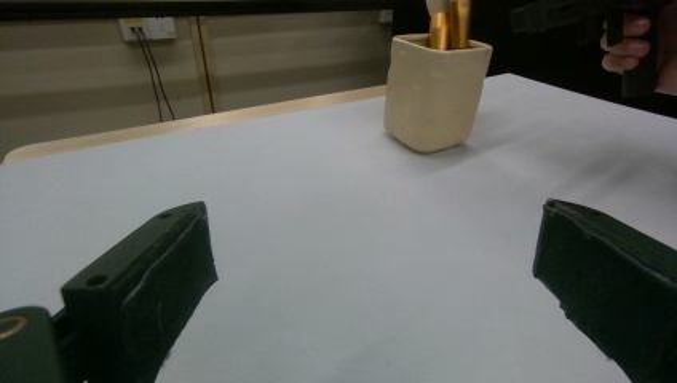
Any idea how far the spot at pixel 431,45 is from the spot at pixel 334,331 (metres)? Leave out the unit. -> 0.314
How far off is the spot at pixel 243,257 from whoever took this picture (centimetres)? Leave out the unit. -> 24.1
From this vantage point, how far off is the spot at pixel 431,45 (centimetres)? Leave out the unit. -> 37.4
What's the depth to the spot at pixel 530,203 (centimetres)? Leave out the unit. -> 30.8
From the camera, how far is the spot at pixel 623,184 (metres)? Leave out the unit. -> 0.343
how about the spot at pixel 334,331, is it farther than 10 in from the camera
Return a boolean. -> false
